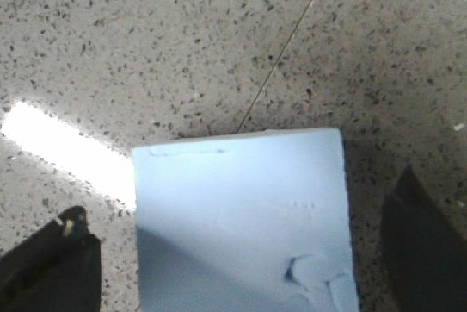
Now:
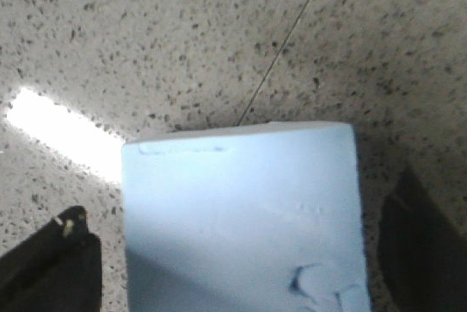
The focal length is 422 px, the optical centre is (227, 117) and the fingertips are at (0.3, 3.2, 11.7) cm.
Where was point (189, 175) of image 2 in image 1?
[194, 174]
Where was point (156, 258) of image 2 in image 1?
[163, 251]
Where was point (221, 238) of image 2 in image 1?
[223, 231]
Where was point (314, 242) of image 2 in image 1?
[306, 235]
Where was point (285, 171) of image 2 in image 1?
[280, 171]
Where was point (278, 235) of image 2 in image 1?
[274, 229]
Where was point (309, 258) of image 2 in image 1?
[301, 249]
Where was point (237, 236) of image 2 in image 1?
[237, 229]
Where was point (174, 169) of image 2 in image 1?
[181, 169]
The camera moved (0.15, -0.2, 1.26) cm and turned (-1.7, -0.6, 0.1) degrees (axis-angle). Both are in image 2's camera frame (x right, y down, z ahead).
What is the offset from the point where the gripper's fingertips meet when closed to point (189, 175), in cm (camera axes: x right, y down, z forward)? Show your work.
Same point in image 1: (194, 174)
Lens distortion: small
Without the rotation = (194, 174) rotated by (1.7, 0.6, -0.1) degrees = (199, 161)
Shift in y = 161 − 175 = -14 px
Pixels from centre = 161 − 117 = 44 px
Depth = (focal length × move down − pixels from centre × move ahead) / shift = (422 × (-0.2) − 44 × 1.26) / (-14) = (-84.4 − 55.44) / (-14) = -139.84 / (-14) = 10.0 cm
Right of the camera = (x − centre x) × depth / focal length = (189 − 227) × 10.0 / 422 = -0.9 cm
Down from the camera = (y − centre y) × depth / focal length = (175 − 117) × 10.0 / 422 = 1.4 cm
Offset = (right, down, depth) − fingertips = (-0.9, 1.4, 10.0) − (0.3, 3.2, 11.7) = (-1.2, -1.8, -1.7) cm
Would closing now pinch that exact spot? no
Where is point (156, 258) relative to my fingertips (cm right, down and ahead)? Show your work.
Same point in image 1: (163, 251)
Lens distortion: small
Without the rotation = (163, 251) rotated by (1.7, 0.6, -0.1) degrees = (168, 237)
Shift in y = 237 − 258 = -21 px
Pixels from centre = 237 − 117 = 120 px
Depth = (focal length × move down − pixels from centre × move ahead) / shift = (422 × (-0.2) − 120 × 1.26) / (-21) = (-84.4 − 151.2) / (-21) = -235.6 / (-21) = 11.2 cm
Right of the camera = (x − centre x) × depth / focal length = (156 − 227) × 11.2 / 422 = -1.9 cm
Down from the camera = (y − centre y) × depth / focal length = (258 − 117) × 11.2 / 422 = 3.7 cm
Offset = (right, down, depth) − fingertips = (-1.9, 3.7, 11.2) − (0.3, 3.2, 11.7) = (-2.2, 0.5, -0.5) cm
Would closing now pinch that exact spot? maybe
